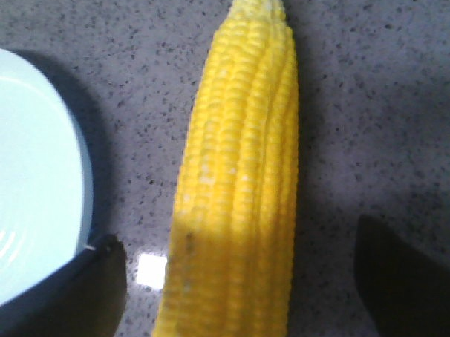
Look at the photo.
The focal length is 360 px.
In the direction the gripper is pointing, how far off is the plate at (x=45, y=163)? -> The approach depth from the fingertips to the plate at (x=45, y=163) is about 9.6cm.
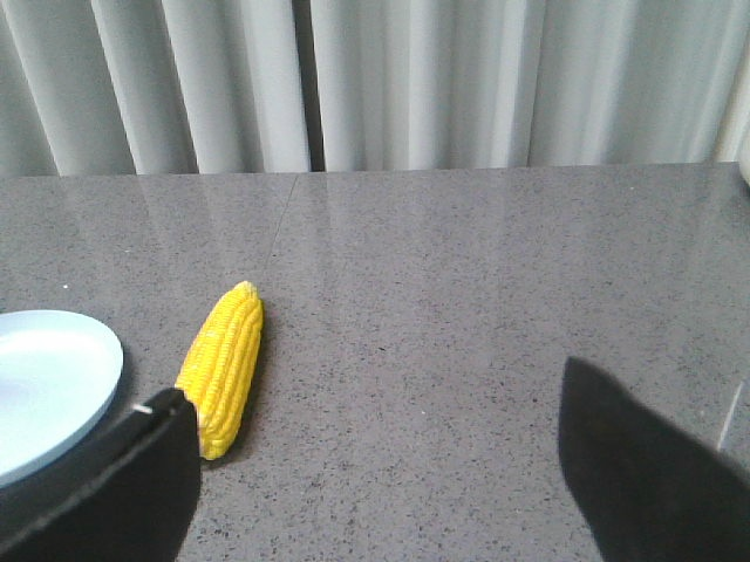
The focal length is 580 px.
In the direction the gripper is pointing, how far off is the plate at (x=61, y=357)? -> The approach depth from the fingertips to the plate at (x=61, y=357) is about 32.2cm.
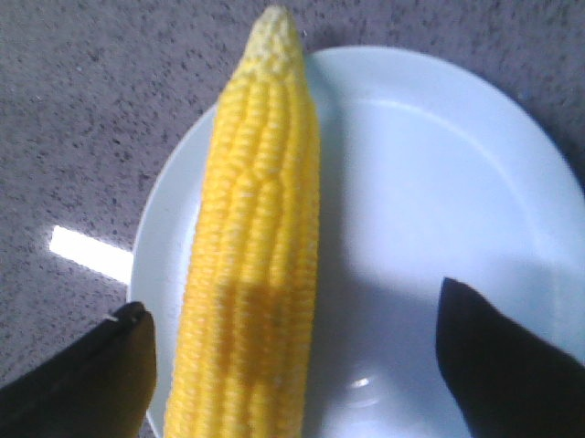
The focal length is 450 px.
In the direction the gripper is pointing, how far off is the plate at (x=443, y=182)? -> The approach depth from the fingertips to the plate at (x=443, y=182) is about 6.3cm.
